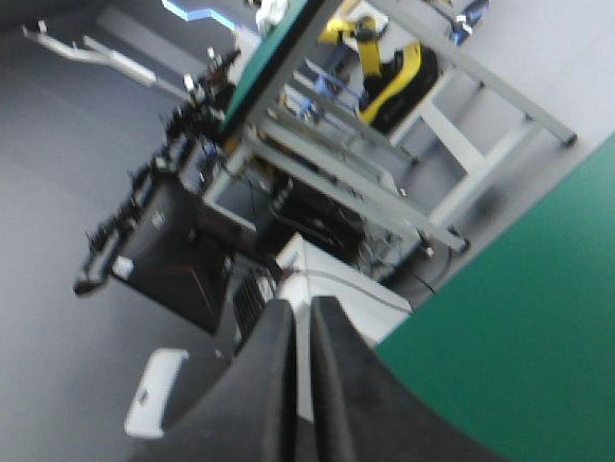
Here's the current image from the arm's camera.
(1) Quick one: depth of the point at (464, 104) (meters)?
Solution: 2.312
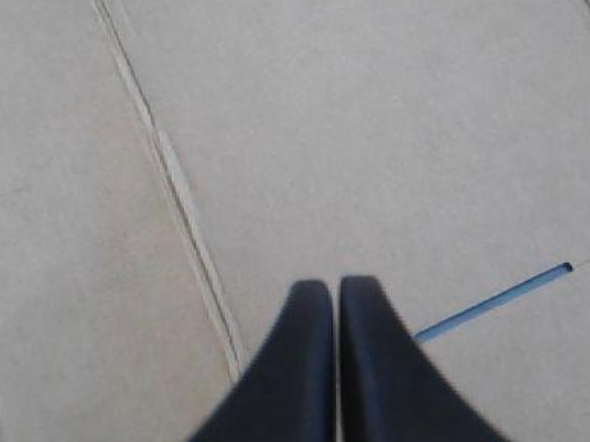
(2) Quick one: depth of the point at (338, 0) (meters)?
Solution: 0.295
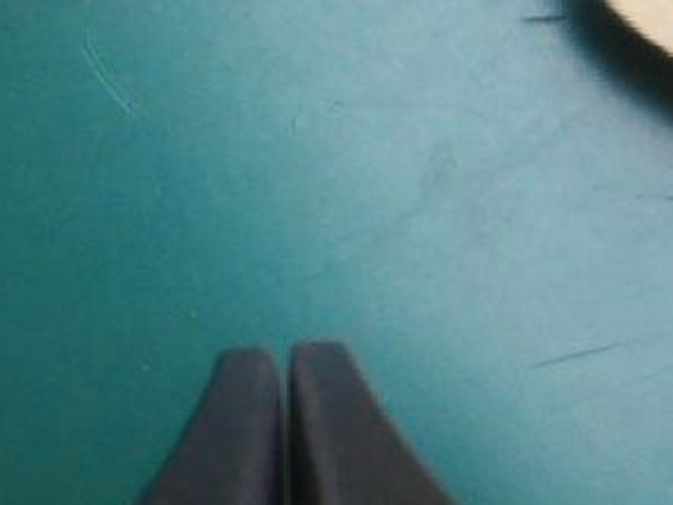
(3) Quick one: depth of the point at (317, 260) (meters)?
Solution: 0.209
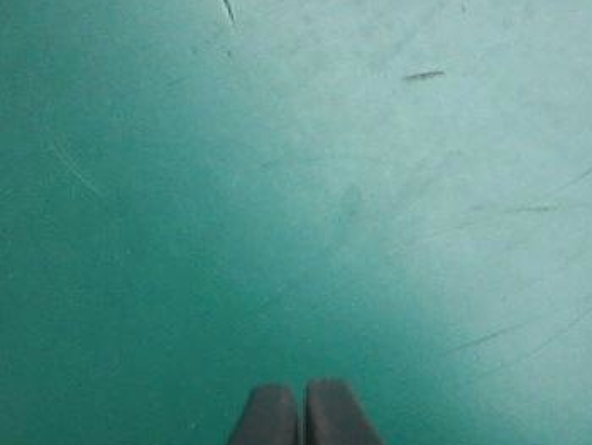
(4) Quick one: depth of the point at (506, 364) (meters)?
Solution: 0.184
